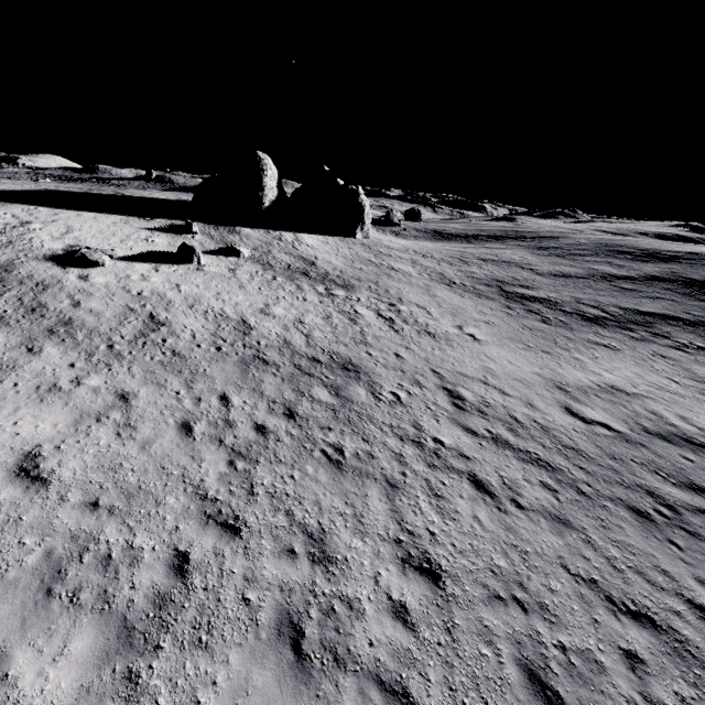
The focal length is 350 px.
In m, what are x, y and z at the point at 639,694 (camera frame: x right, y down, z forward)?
(4.63, 5.52, 5.69)

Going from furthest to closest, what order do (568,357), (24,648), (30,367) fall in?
(568,357) > (30,367) > (24,648)

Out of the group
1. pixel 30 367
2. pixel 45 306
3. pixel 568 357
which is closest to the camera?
pixel 30 367

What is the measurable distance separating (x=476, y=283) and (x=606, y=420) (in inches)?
813

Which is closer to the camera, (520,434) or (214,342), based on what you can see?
(520,434)

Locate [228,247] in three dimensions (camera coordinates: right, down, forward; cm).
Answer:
(-973, -826, 2767)

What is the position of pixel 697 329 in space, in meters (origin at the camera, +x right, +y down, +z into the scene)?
(23.77, -1.55, 24.27)

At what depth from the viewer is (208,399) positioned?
36.1 ft

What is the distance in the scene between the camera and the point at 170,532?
698 centimetres

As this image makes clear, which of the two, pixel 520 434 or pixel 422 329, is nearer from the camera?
pixel 520 434

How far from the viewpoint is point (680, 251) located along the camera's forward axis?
50.2m

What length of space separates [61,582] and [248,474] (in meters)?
3.70

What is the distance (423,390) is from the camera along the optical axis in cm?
1388

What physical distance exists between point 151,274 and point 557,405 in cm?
2084

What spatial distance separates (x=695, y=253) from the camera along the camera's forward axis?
48.6m

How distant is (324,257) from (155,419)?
983 inches

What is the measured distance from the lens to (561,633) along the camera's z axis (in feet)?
20.9

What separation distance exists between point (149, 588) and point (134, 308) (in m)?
12.6

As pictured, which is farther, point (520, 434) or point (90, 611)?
point (520, 434)

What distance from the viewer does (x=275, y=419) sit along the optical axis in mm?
10766

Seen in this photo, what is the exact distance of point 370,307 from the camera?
2241 cm

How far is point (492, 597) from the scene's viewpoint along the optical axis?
22.4ft

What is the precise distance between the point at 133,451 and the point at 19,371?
16.4 ft
